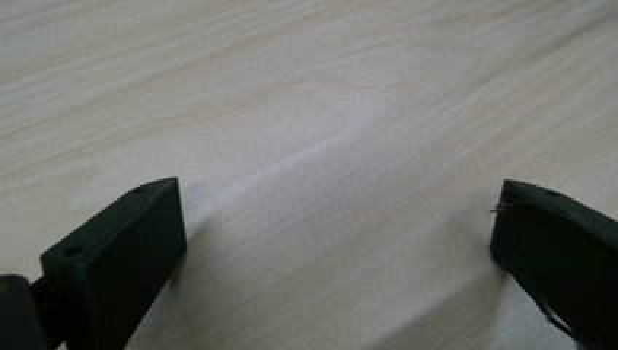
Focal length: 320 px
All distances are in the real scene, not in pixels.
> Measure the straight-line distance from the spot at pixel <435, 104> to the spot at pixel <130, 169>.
around 118 millimeters
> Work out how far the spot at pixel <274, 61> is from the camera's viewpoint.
around 135 millimeters
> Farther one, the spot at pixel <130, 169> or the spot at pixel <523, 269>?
the spot at pixel <130, 169>
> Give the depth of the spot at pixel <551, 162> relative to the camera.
around 113 millimeters
